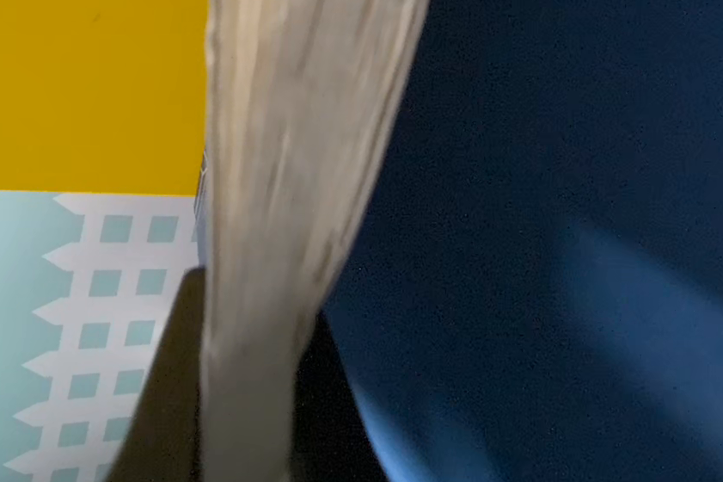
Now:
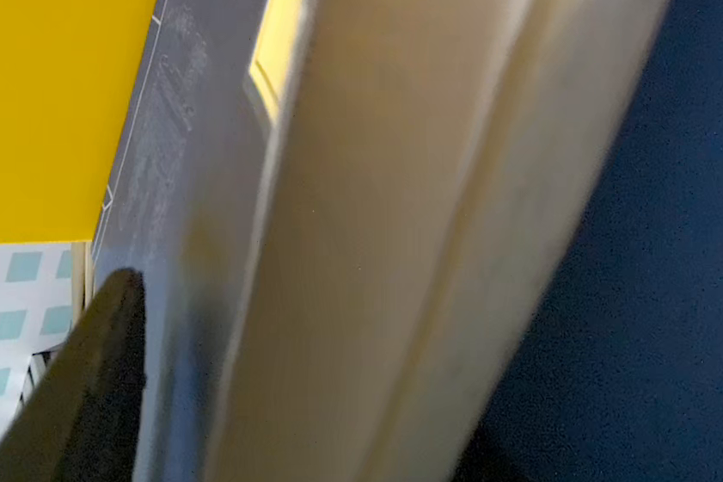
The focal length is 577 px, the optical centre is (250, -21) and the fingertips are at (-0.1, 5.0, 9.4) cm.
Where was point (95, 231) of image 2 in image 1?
[197, 189]
